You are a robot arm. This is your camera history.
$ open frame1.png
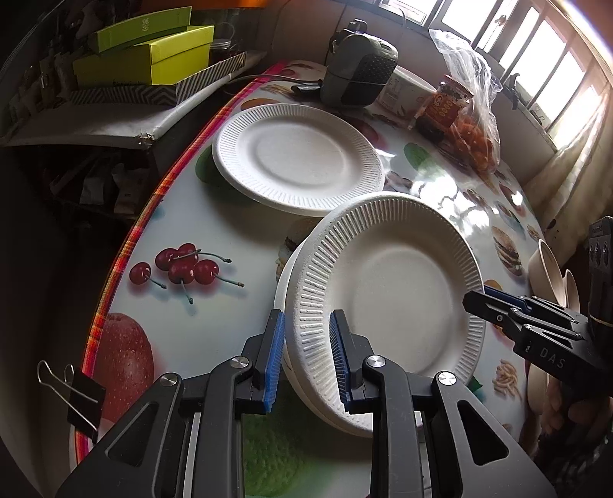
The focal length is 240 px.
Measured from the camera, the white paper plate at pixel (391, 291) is 15.6 centimetres away.
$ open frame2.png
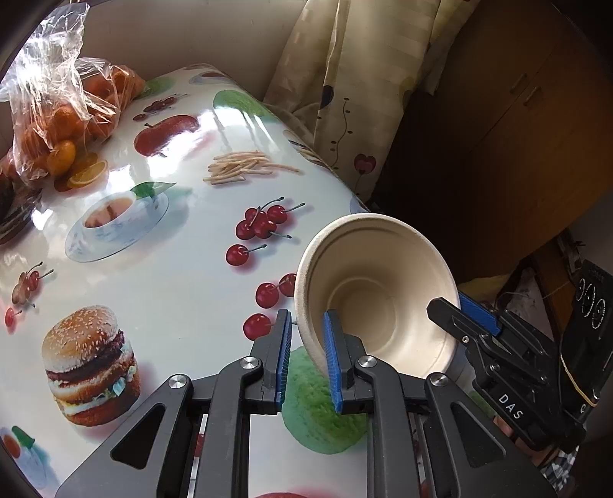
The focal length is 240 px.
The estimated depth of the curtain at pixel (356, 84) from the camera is 29.9 centimetres.
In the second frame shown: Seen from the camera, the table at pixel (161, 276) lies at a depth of 15.1 centimetres.
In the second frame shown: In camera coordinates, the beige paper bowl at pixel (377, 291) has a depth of 18.2 centimetres.
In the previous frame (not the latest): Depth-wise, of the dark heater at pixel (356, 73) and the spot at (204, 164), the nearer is the spot at (204, 164).
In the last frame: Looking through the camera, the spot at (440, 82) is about 51.5 centimetres away.
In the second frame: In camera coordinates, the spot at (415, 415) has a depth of 6.5 centimetres.
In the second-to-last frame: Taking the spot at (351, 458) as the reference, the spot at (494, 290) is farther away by 4.5 centimetres.
